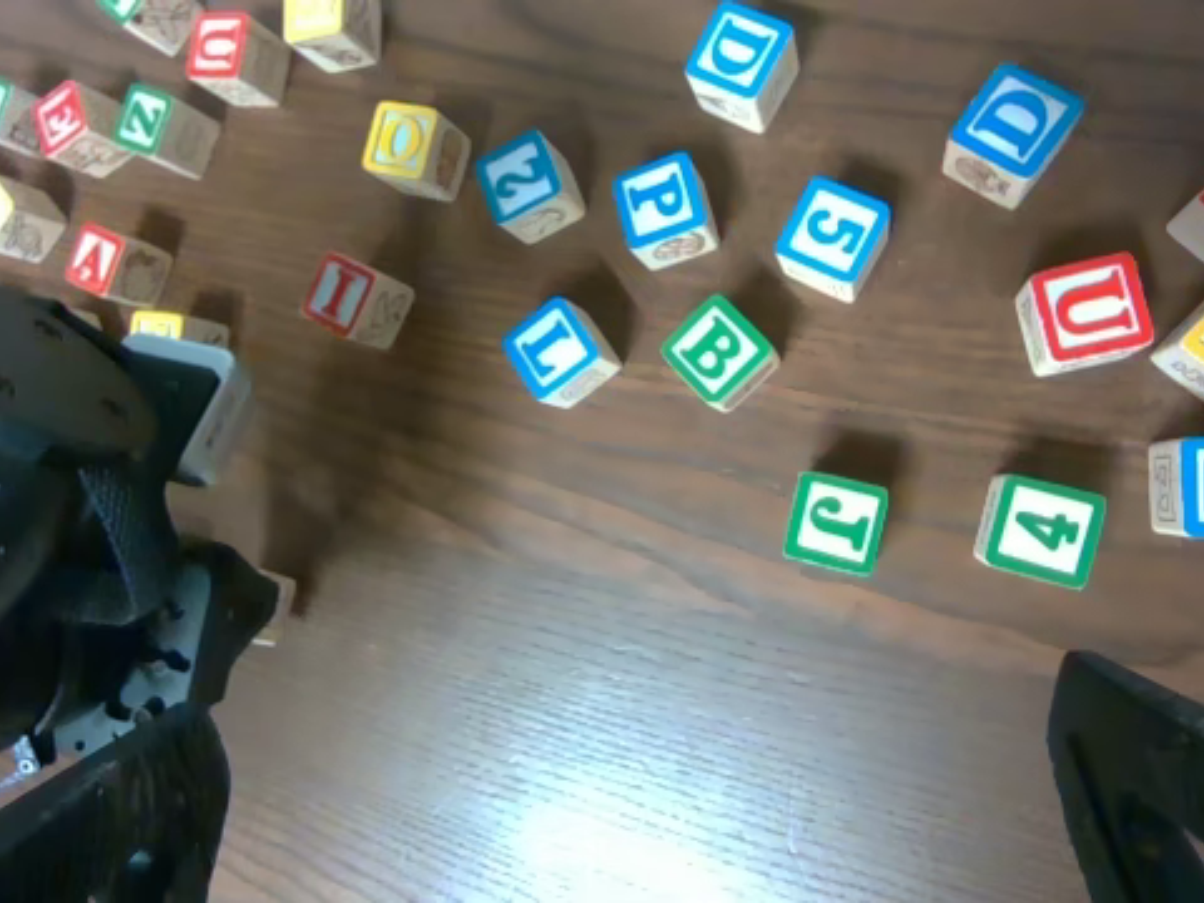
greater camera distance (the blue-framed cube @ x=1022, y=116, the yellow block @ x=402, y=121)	the yellow block
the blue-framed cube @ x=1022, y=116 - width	3.1cm
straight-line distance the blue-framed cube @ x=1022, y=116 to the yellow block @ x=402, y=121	23.2cm
